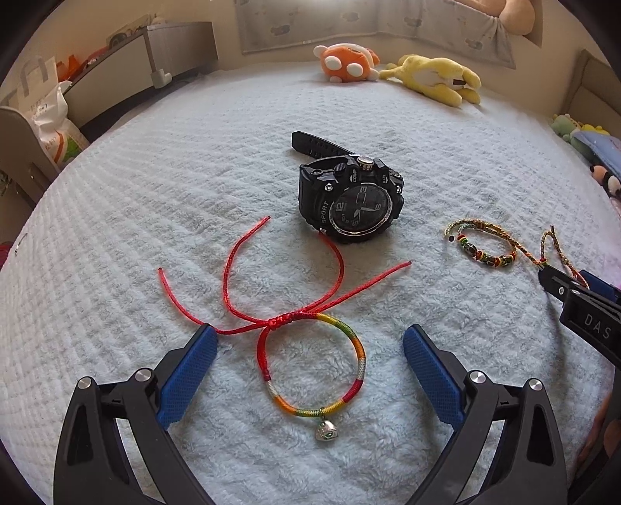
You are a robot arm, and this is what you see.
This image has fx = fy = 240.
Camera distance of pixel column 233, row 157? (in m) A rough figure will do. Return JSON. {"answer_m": 0.21}
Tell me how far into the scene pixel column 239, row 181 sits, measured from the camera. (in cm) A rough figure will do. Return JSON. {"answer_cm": 18}
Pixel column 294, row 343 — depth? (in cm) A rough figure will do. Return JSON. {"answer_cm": 11}
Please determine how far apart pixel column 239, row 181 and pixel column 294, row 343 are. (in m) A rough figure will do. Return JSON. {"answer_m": 0.14}
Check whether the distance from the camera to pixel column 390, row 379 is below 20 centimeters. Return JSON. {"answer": true}
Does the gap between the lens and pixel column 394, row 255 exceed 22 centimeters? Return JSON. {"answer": false}
